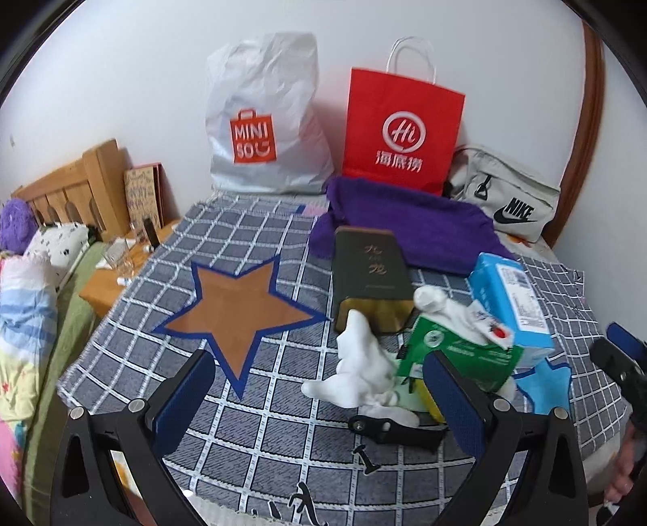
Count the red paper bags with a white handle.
One red bag
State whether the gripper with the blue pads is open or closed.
The gripper is open.
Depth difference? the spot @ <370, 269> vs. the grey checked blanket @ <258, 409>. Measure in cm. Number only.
5.0
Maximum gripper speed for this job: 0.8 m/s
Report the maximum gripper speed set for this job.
The maximum gripper speed is 0.8 m/s.
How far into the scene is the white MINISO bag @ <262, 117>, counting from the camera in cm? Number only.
33.8
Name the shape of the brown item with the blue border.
It is a five-pointed star.
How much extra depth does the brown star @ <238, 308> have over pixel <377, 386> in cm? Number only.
8.7
